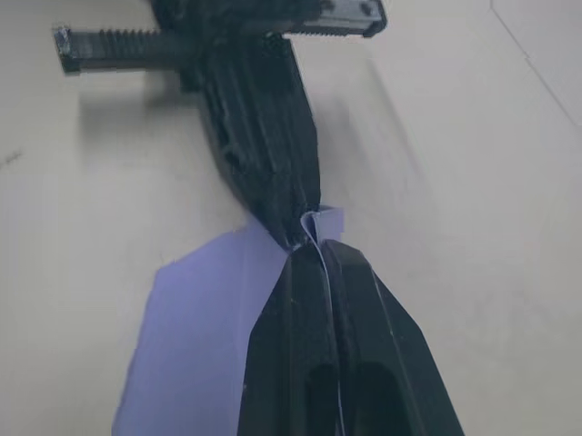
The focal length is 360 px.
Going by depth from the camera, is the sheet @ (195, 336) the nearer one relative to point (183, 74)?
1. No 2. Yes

2

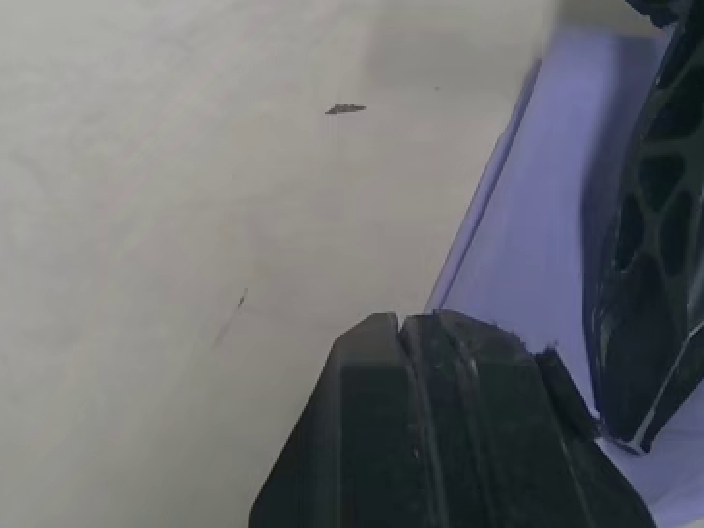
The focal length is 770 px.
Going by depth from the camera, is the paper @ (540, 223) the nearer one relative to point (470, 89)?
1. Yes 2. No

1

